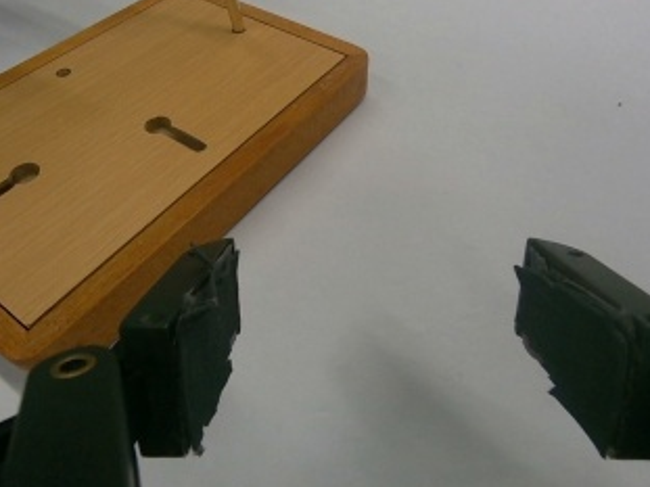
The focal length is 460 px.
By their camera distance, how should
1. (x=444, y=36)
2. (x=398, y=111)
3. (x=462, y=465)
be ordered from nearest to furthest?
(x=462, y=465) < (x=398, y=111) < (x=444, y=36)

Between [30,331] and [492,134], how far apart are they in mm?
184

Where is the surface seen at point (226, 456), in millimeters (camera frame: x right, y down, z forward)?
(-27, 59, 126)

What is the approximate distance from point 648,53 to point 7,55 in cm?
33.3

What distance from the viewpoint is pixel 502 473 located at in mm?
121

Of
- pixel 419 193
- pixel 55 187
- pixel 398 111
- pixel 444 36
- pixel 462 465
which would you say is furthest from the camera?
pixel 444 36

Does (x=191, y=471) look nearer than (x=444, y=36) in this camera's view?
Yes

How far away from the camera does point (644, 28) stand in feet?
0.799

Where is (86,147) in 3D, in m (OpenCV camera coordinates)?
(-0.085, -0.035, 0.165)

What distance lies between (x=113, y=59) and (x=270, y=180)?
0.091 meters

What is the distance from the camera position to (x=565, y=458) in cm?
12.2

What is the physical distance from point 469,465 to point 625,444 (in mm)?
61

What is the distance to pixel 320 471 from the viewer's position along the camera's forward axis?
0.123 meters

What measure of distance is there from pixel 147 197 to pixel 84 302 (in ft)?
0.130

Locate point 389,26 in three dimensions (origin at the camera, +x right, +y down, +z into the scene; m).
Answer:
(0.036, -0.119, 0.248)

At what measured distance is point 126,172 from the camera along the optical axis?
0.519 ft

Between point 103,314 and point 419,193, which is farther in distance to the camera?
point 419,193

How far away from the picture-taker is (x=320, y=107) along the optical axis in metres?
0.180

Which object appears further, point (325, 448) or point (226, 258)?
point (325, 448)

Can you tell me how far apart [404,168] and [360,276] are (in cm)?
5.5

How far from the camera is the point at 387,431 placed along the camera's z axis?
0.128 m

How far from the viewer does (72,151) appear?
16.4 centimetres

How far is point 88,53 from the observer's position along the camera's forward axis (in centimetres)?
19.9
